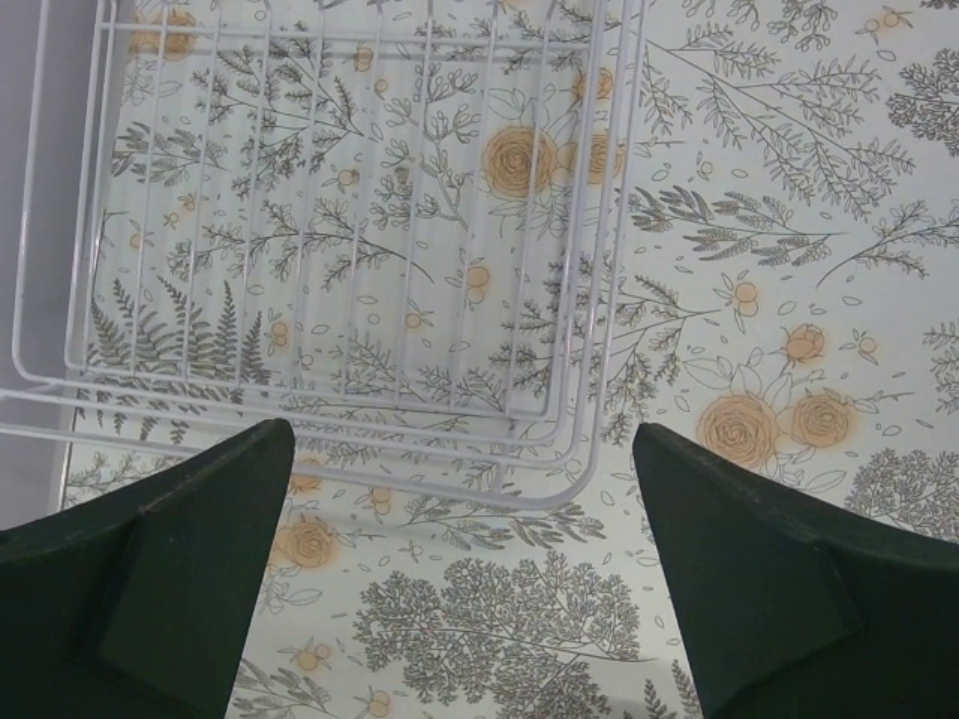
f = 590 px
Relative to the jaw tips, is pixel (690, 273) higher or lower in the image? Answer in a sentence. In the image, pixel (690, 273) appears higher than the jaw tips.
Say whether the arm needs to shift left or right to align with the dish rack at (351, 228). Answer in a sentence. To grasp the dish rack at (351, 228), the jaws have to slide left.
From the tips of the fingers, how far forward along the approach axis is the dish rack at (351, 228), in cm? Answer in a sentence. The forward distance from the fingertips along the approach axis to the dish rack at (351, 228) is 18.8 cm.
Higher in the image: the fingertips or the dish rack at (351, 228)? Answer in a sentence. The dish rack at (351, 228) is higher in the image.
